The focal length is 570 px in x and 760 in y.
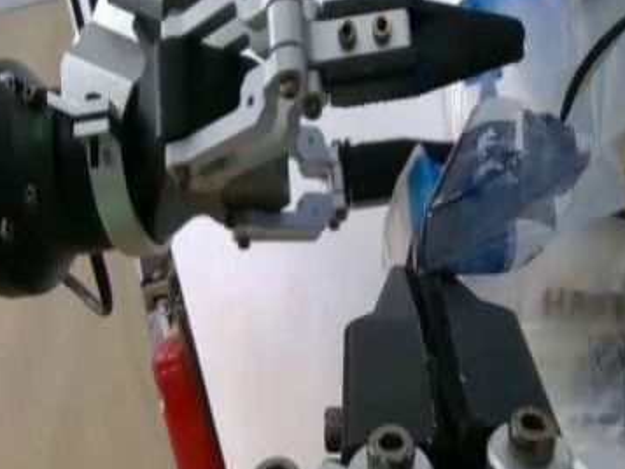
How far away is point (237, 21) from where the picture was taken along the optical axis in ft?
0.624

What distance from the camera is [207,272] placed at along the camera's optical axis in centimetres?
85.9

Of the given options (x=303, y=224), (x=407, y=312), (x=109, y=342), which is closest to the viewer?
(x=407, y=312)

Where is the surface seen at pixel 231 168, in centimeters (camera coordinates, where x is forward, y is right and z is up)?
(19.9, -2.7, 1.6)

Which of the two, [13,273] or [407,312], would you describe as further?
[13,273]

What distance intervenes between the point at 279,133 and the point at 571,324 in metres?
0.264

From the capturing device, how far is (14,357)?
6.354 feet

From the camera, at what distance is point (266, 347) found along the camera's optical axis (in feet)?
2.486

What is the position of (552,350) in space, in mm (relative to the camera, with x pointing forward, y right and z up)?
(380, 166, -60)

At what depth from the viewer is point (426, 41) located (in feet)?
0.615

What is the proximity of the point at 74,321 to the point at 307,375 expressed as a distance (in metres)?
1.572

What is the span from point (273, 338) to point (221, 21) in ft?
1.862

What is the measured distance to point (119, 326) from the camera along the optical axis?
2085 millimetres

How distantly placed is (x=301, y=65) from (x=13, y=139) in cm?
10.6

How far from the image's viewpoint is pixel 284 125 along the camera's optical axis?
186mm

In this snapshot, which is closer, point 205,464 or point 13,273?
point 13,273

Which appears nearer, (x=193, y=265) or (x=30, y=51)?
(x=193, y=265)

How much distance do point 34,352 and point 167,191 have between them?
1.980 metres

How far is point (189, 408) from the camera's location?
0.966m

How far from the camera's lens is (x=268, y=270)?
72.2cm

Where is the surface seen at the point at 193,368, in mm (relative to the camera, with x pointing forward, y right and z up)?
(968, -199, -170)

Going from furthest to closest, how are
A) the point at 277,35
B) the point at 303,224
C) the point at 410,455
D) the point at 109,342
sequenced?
the point at 109,342
the point at 303,224
the point at 277,35
the point at 410,455

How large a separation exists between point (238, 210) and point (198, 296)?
0.672 metres
